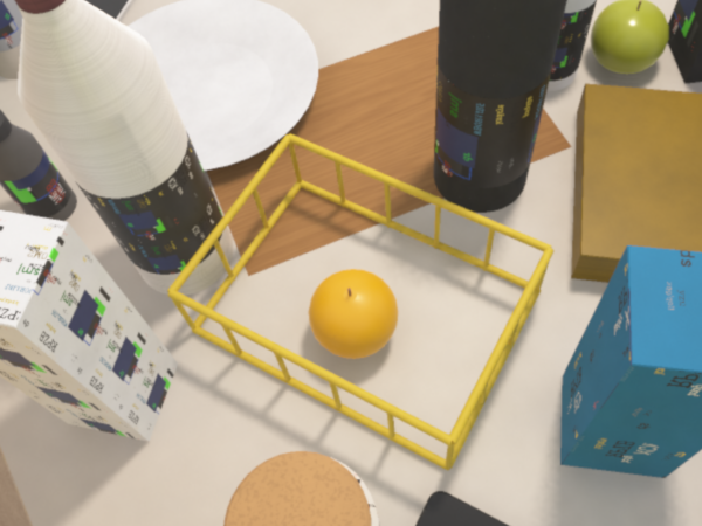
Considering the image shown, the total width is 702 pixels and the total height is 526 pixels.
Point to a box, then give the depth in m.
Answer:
[670,360], 0.373 m

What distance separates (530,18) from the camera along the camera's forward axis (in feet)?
1.550

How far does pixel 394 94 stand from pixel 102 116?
0.366m

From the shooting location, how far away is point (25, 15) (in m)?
0.417

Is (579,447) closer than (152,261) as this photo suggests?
Yes

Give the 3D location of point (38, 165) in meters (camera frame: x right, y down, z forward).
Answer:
(-0.270, -0.084, 0.643)

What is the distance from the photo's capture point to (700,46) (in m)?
0.685

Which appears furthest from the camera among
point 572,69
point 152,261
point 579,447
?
point 572,69

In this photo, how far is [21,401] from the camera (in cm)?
62.0

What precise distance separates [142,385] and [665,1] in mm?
662

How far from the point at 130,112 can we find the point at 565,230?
15.35 inches

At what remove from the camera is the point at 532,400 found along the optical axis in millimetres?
585

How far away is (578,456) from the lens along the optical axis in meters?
0.531

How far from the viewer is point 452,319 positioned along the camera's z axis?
2.049 ft

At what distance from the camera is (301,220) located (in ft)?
2.246

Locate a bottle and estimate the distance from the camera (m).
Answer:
[115, 129], 0.463 m

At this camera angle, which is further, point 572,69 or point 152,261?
point 572,69

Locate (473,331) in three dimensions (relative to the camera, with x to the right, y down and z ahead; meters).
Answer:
(0.103, 0.058, 0.618)

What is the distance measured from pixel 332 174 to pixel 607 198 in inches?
9.97
